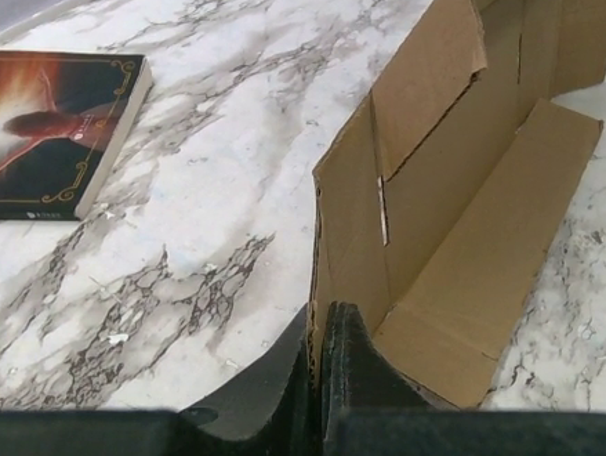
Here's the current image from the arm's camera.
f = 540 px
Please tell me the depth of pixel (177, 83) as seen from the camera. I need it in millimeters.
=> It's 410 millimeters away.
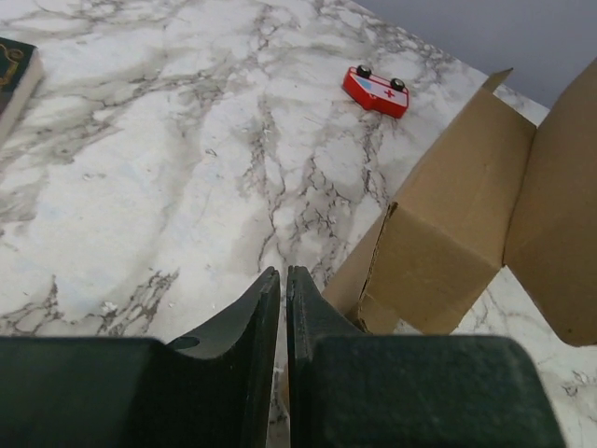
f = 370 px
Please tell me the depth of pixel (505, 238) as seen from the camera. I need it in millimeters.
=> It's 151 millimeters away.
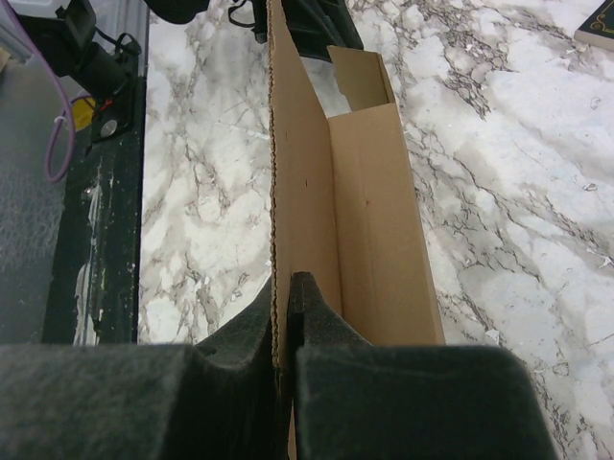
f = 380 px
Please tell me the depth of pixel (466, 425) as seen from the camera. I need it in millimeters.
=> It's 30 millimeters away.
